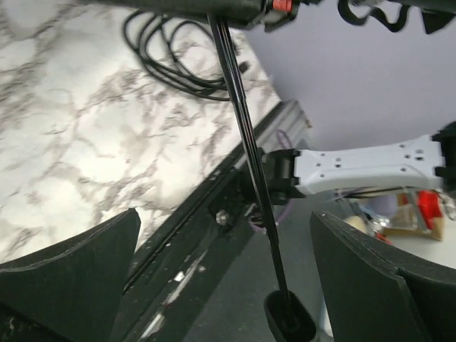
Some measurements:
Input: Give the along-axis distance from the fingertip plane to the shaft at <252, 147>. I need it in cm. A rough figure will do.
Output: 4 cm in the pointing direction.
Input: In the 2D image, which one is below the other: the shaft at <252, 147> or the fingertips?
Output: In the 2D image, the fingertips are below the shaft at <252, 147>.
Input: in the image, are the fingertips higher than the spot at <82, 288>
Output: Yes.
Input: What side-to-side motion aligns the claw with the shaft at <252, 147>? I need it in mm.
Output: For the shaft at <252, 147>: 13 mm to the right.
